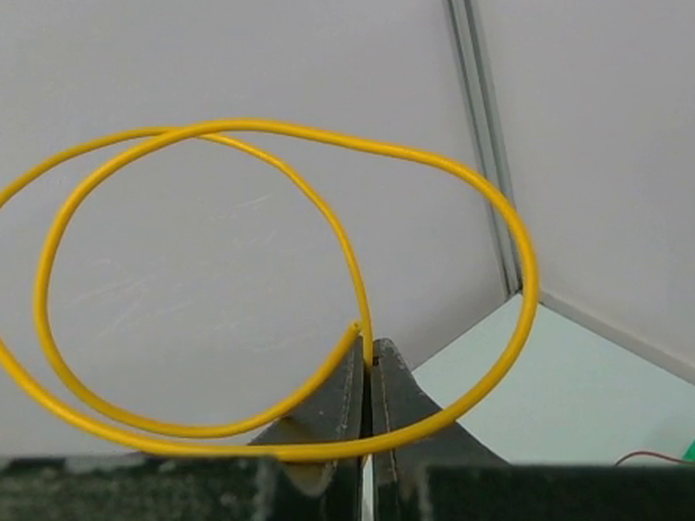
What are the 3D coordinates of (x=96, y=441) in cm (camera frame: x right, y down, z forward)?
(-29.5, 21.4, 72.1)

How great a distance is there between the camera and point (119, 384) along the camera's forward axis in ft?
2.342

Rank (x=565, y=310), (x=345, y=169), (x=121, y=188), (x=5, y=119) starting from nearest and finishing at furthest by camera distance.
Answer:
1. (x=5, y=119)
2. (x=121, y=188)
3. (x=345, y=169)
4. (x=565, y=310)

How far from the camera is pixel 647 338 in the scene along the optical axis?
79.4 cm

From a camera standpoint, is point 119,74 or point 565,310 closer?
point 119,74

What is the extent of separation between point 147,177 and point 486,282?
54.4 cm

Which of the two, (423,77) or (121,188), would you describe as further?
(423,77)

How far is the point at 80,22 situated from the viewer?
22.52 inches

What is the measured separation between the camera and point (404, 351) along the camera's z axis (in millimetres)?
924

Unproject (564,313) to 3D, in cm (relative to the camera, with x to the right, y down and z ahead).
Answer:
(32.4, 8.0, 90.0)

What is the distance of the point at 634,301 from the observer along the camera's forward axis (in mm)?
780

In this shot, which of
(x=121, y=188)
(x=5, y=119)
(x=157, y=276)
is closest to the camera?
(x=5, y=119)

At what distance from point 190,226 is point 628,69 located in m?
0.489

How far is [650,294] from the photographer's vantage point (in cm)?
74.7

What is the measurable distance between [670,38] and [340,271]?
1.509 ft

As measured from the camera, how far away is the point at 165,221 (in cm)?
67.6

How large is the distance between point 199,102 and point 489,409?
0.511m

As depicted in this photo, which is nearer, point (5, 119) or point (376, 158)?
point (5, 119)

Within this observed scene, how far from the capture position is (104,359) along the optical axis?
69.4cm

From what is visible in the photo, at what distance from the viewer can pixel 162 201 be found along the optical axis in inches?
26.26

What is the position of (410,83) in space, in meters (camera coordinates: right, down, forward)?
(0.080, -0.221, 0.772)

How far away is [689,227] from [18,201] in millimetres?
684

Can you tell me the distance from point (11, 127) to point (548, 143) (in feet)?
1.939
